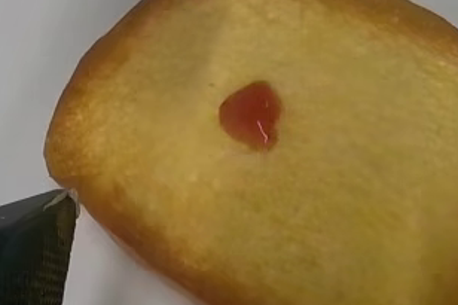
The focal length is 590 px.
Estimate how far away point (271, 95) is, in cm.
16.4
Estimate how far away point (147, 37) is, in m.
0.18
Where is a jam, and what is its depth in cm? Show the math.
Position in the image: (249, 115)
Endpoints: (229, 135), (280, 101)
Apparent span = √((280 - 229)² + (135 - 101)²) = 61 px
Real span ≈ 1.7 cm
Distance = focal length × real span / apparent span = 590 × 1.7 / 61 = 16.4 cm
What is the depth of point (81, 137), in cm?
16.8
